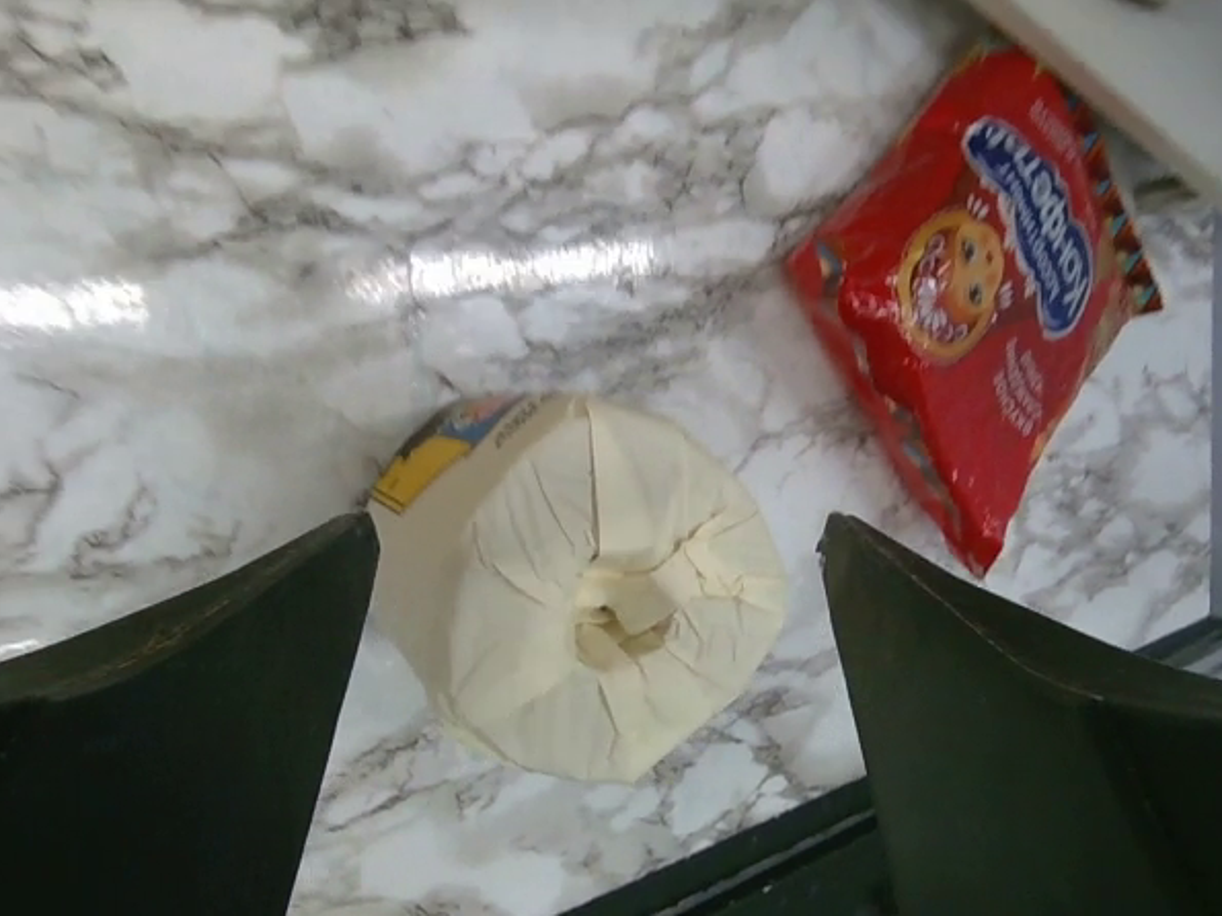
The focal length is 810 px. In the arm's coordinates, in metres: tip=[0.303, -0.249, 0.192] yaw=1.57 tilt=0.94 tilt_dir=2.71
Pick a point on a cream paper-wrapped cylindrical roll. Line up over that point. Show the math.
Cream paper-wrapped cylindrical roll: at (580, 588)
Spot straight below the gripper: (447, 483)
Error right in the picture ~ 0.039 m
Error up in the picture ~ -0.034 m
Picture right, in the arm's axes = (cos(yaw), sin(yaw)) = (cos(1.57), sin(1.57)) = (0.001, 1.000)
Picture up, in the arm's axes = (-sin(yaw), cos(yaw)) = (-1.000, 0.001)
Move = error right * picture right + error up * picture up = 0.039 * (0.001, 1.000) + (-0.034) * (-1.000, 0.001) = (0.034, 0.039) m
New position = tip + move = (0.303, -0.249) + (0.034, 0.039) = (0.337, -0.210) m
Length of the move = sqrt(0.034**2 + 0.039**2) = 0.052 m
Lined up to begin with (within 0.02 m)? 0.052 >= 0.02, so no
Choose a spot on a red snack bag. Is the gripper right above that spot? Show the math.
Red snack bag: at (974, 280)
Spot straight below the gripper: (447, 483)
Error right in the picture ~ 0.249 m
Error up in the picture ~ 0.075 m
Picture right, in the arm's axes = (cos(yaw), sin(yaw)) = (cos(1.57), sin(1.57)) = (0.001, 1.000)
Picture up, in the arm's axes = (-sin(yaw), cos(yaw)) = (-1.000, 0.001)
Move = error right * picture right + error up * picture up = 0.249 * (0.001, 1.000) + 0.075 * (-1.000, 0.001) = (-0.075, 0.249) m
New position = tip + move = (0.303, -0.249) + (-0.075, 0.249) = (0.228, 0.000) m
Length of the move = sqrt((-0.075)**2 + 0.249**2) = 0.260 m
Lined up (within 0.02 m)? 0.260 >= 0.02, so no
